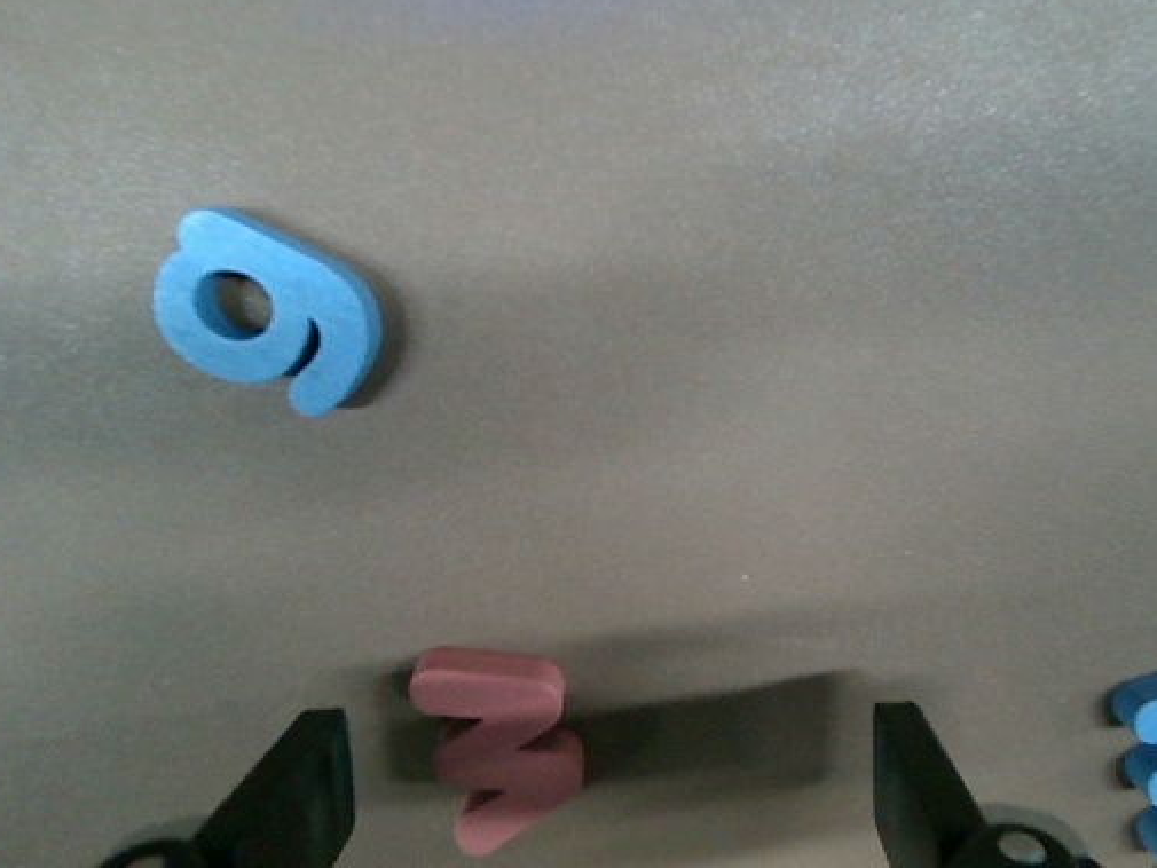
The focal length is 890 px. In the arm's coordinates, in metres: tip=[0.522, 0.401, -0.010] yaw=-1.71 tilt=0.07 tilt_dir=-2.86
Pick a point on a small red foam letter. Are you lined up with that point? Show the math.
Small red foam letter: pixel (516, 763)
Going straight down, the gripper lands at: (613, 717)
Error right in the image ~ -0.016 m
Error up in the image ~ 0.001 m
Image right, in the arm's axes = (cos(yaw), sin(yaw)) = (cos(-1.71), sin(-1.71)) = (-0.139, -0.990)
Image up, in the arm's axes = (-sin(yaw), cos(yaw)) = (0.990, -0.139)
Move = error right * image right + error up * image up = -0.016 * (-0.139, -0.990) + 0.001 * (0.990, -0.139) = (0.003, 0.016) m
Target = tip + move = (0.522, 0.401) + (0.003, 0.016) = (0.525, 0.417) m
Length of the move = sqrt(0.003**2 + 0.016**2) = 0.016 m
Lined up (within 0.02 m)? 0.016 < 0.02, so yes
